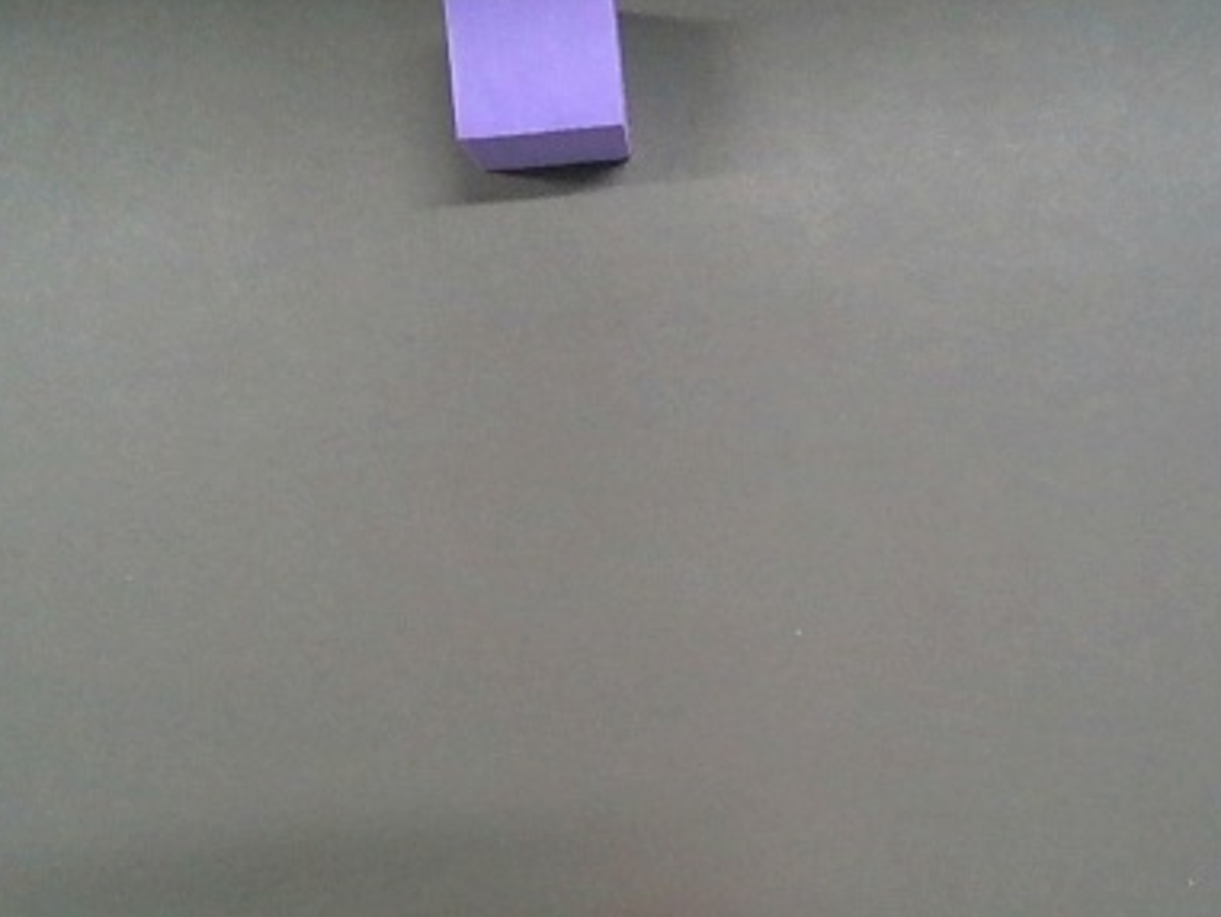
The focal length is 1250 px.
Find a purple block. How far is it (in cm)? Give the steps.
Pixel: (533, 49)
Edge pixels: (453, 74), (619, 58)
Size in the image = √((619 − 453)² + (74 − 58)²) = 167 px
Real size ≈ 5.9 cm
Distance from the camera = focal length × real size ÷ size in the image = 1250 × 5.9 ÷ 167 = 44.2 cm
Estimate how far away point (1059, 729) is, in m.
0.53
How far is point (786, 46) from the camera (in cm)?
50.0
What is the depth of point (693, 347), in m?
0.51
